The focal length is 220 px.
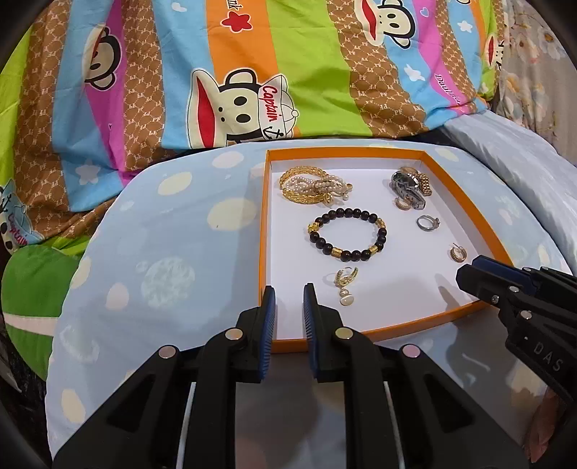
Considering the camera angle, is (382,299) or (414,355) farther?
(382,299)

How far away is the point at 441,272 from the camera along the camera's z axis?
0.505 ft

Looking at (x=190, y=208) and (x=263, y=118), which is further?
(x=263, y=118)

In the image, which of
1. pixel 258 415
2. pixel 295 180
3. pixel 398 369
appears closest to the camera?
pixel 398 369

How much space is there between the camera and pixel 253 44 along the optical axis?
1.059 ft

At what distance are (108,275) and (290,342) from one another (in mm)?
192

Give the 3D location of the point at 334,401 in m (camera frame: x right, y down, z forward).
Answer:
(0.027, 0.098, 0.102)

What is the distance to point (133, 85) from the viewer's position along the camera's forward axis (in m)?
0.327

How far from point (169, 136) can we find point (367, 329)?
1.444 ft

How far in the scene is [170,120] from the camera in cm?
35.4

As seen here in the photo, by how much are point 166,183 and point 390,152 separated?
304mm

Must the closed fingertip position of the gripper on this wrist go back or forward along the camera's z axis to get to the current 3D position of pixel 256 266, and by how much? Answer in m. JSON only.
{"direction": "forward", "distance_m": 0.043}

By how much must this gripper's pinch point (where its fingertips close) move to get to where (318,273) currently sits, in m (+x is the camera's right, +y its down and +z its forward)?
(0.023, -0.005, 0.035)

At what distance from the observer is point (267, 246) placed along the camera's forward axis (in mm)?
174

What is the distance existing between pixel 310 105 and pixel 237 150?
0.648 ft

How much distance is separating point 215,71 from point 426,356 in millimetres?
469

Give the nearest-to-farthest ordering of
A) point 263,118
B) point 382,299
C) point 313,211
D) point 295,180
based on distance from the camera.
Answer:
point 382,299, point 313,211, point 295,180, point 263,118

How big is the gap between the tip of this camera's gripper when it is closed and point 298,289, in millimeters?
29

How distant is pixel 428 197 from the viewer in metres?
0.220

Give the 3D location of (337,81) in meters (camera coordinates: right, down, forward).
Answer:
(0.102, -0.320, 0.377)

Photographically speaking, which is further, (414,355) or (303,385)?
(303,385)

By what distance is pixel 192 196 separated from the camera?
0.244 m

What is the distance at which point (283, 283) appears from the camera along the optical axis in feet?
0.530

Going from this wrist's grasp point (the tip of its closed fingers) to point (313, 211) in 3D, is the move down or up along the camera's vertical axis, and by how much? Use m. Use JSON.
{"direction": "up", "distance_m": 0.056}

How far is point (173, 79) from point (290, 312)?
467 millimetres

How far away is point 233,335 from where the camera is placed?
7.7 centimetres

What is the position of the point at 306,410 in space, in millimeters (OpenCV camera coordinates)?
(11, 102, 99)
